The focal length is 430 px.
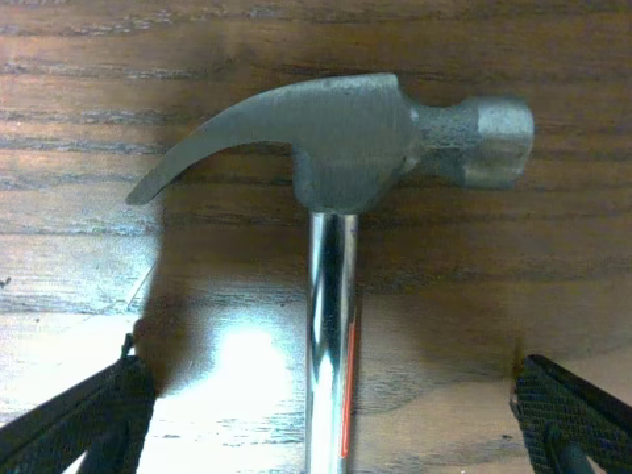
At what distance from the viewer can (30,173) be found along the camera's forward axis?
0.087 metres

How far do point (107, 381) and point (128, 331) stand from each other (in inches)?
0.64

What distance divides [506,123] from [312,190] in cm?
3.3

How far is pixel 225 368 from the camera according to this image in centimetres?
9.9

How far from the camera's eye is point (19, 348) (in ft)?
0.323

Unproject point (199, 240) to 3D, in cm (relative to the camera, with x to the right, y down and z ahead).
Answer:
(-2.4, 0.1, 9.0)

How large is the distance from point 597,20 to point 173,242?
3.62 inches

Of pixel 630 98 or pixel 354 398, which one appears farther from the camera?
pixel 354 398

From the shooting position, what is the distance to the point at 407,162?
0.069 metres

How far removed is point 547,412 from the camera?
79mm

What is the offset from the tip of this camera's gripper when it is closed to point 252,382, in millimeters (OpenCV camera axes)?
(-18, -1, 5)

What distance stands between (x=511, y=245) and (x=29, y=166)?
0.099 m

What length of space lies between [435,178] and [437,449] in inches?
2.64

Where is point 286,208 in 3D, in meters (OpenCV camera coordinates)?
(-0.006, -0.006, 0.087)

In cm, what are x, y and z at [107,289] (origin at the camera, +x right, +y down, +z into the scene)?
(-4.5, 1.1, 9.4)

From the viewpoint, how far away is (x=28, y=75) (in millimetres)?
81

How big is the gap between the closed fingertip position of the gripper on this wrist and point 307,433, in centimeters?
1.5

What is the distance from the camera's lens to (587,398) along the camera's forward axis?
0.072m

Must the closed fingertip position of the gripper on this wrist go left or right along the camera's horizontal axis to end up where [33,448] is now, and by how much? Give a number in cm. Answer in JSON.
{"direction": "left", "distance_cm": 4.4}

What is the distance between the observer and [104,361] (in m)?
0.099

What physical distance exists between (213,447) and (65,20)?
97mm

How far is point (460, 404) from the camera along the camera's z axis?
0.100 metres

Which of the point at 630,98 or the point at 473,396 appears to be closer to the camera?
the point at 630,98
